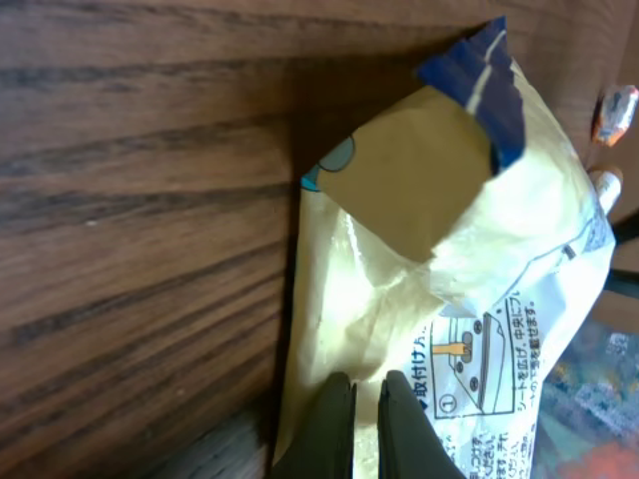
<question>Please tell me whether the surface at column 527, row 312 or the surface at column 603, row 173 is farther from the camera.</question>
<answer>surface at column 603, row 173</answer>
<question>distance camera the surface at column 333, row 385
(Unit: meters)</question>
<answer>0.084</answer>
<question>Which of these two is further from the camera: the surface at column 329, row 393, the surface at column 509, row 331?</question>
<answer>surface at column 509, row 331</answer>
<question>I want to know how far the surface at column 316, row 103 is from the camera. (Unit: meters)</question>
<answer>0.077</answer>
